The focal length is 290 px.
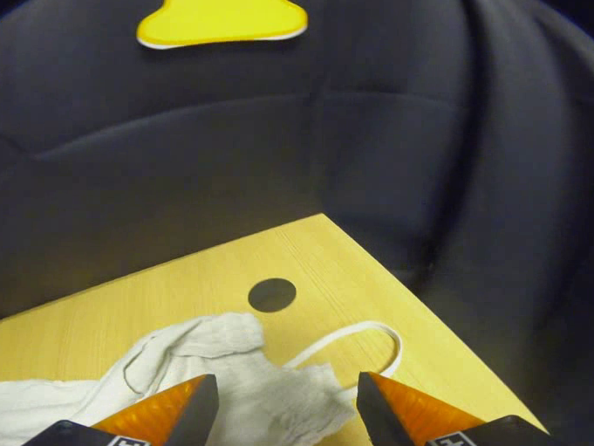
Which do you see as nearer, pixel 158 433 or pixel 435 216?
pixel 158 433

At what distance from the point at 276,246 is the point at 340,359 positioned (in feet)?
0.671

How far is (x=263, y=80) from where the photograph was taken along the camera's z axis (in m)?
0.257

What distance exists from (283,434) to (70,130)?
1.156ft

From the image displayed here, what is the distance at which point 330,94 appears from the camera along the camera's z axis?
298 millimetres

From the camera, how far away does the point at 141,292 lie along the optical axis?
0.314 m

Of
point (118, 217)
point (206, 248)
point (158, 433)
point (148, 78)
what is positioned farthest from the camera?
point (206, 248)

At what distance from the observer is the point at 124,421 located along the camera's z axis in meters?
0.069

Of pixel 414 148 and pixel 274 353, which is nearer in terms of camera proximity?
pixel 274 353

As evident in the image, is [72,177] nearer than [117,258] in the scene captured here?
Yes

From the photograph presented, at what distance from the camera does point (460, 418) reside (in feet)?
0.233

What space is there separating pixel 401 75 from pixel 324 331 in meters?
0.372

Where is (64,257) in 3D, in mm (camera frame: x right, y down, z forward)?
(-300, 37, 268)

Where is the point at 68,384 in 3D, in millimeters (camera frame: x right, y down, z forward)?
(-240, 179, 167)

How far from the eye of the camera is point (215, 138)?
0.278 metres

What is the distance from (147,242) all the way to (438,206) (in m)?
0.458

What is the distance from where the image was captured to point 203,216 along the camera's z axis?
0.339 metres

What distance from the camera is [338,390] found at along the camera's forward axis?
7.01 inches

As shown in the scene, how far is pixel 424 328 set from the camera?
0.798 feet

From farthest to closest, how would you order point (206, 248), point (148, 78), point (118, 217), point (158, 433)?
point (206, 248) > point (118, 217) > point (148, 78) > point (158, 433)

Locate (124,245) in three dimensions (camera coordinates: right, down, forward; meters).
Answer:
(-0.220, 0.026, 0.308)

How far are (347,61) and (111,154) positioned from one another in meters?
0.282

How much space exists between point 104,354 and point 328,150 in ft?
1.274
